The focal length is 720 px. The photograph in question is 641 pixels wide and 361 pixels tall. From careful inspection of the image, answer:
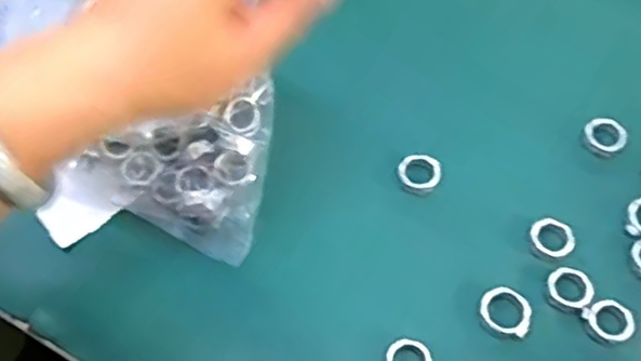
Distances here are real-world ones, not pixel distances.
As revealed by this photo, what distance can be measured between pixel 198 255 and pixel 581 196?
204 millimetres

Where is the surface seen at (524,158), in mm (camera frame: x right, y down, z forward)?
(112, -12, 399)

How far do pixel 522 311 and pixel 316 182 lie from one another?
123mm

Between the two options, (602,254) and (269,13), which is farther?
(602,254)

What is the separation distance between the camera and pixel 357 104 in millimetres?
411

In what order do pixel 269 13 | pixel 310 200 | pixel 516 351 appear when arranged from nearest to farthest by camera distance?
pixel 269 13
pixel 516 351
pixel 310 200

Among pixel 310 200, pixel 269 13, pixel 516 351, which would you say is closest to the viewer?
pixel 269 13

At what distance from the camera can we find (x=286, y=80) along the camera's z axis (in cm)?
41.1

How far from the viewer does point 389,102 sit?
41.3cm

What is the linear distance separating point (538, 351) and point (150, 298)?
0.192 meters

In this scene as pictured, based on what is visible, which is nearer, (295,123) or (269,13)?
(269,13)

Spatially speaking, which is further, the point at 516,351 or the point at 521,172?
the point at 521,172

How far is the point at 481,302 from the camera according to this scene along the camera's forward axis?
0.358 m

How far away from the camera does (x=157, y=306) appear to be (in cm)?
36.3

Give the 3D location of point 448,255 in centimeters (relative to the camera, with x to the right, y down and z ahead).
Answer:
(6.5, 3.8, 37.1)

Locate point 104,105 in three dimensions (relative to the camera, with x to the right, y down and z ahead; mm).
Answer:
(-79, -28, 261)

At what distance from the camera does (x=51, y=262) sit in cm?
37.2

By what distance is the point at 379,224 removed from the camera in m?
0.380

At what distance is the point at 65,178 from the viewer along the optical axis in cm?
38.3

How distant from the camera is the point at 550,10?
45.2 cm

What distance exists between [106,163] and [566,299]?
247 mm

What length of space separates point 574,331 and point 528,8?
20.5 cm

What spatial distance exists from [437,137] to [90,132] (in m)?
0.205
